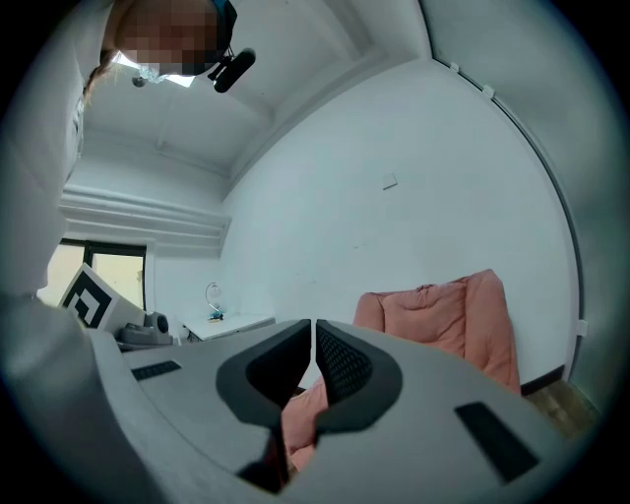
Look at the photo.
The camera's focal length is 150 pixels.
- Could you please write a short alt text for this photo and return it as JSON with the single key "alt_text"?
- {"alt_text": "Fisheye view from a gripper with dark jaws over a grey surface, with a padded chair and a plain wall beyond."}
- Give me the range from the camera to point column 223, row 306. A rough figure will do.
- about 180 cm
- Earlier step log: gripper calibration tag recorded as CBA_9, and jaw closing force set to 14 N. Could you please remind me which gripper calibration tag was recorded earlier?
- The recorded gripper calibration tag was CBA_9.
- Out of the armchair at pixel column 448, row 316 and point column 296, row 204, which is closer in?
- the armchair at pixel column 448, row 316
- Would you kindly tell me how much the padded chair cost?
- Can't tell from the photo.
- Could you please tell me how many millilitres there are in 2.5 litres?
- There are 2,500 millilitres in 2.5 litres.
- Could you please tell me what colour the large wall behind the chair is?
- The wall behind the chair is white.
- From the camera's point of view, is point column 275, row 202 more than 100 cm away?
- yes
